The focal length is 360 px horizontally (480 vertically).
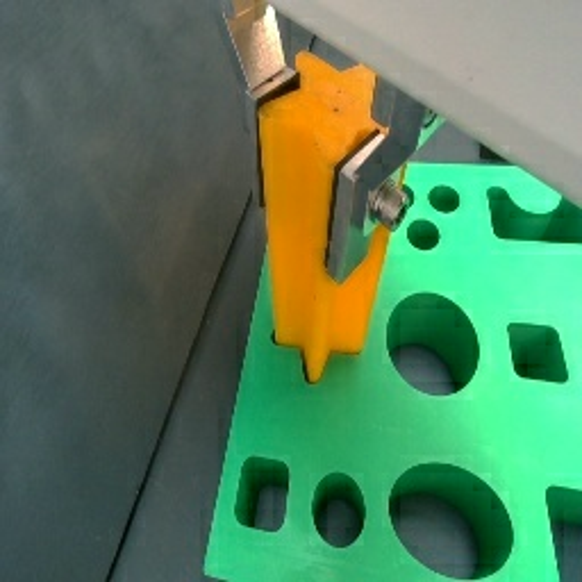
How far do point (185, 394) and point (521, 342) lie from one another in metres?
0.227

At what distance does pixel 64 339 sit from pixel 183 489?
0.342 ft

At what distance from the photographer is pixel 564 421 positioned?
17.8cm

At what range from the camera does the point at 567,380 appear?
188 millimetres

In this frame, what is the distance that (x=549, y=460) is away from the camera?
17.1 cm

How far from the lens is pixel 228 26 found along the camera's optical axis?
116 mm

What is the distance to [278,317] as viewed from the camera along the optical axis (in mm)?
195

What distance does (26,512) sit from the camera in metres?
0.195

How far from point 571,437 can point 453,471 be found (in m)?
0.058

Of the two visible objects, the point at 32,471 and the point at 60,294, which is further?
the point at 60,294

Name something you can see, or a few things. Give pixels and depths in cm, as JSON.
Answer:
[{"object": "board", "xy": [455, 489], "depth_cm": 19.0}]

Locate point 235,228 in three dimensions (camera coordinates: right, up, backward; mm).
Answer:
(-44, 44, -322)

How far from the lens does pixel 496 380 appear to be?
0.626ft

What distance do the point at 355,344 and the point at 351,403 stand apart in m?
0.025

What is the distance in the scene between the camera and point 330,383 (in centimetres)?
20.4

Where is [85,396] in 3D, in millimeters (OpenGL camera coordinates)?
(-125, -49, -223)

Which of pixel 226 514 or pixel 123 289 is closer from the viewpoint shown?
pixel 226 514

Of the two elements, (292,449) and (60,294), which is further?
(60,294)
